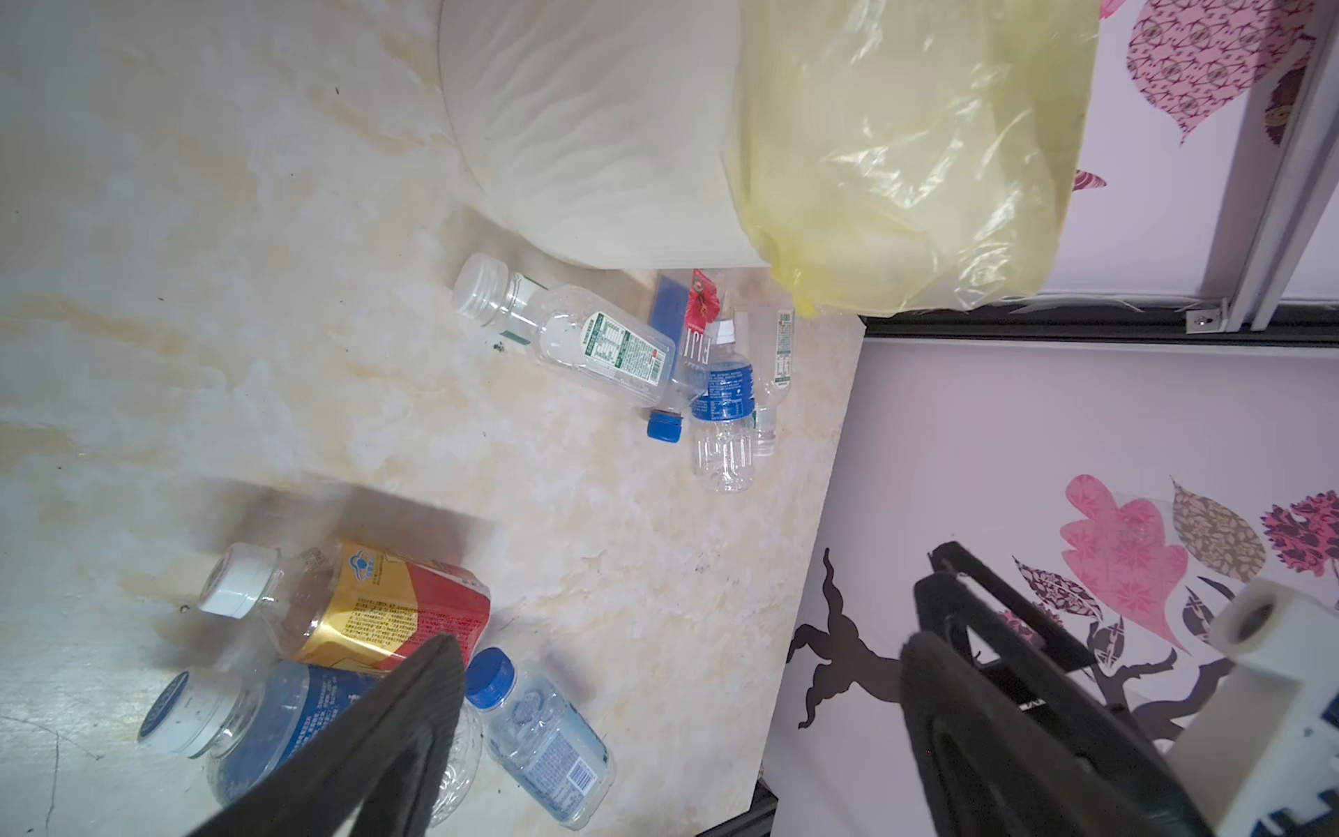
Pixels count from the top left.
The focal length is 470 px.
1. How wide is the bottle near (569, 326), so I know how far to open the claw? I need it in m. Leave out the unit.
0.055
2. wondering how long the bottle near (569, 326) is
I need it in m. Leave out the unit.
0.164
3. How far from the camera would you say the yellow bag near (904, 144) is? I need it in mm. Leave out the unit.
126
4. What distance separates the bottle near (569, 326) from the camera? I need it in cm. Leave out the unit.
32.0
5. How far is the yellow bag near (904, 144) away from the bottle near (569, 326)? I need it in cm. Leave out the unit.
23.7
